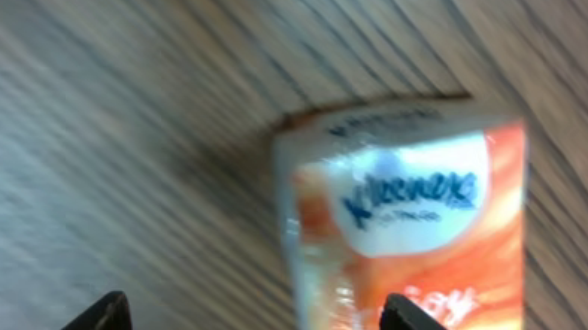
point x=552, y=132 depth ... 13.1 cm
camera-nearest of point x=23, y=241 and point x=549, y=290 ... Point x=23, y=241
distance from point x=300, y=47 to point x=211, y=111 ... 2.6 cm
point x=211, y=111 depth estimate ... 11.4 cm
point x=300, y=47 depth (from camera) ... 11.2 cm
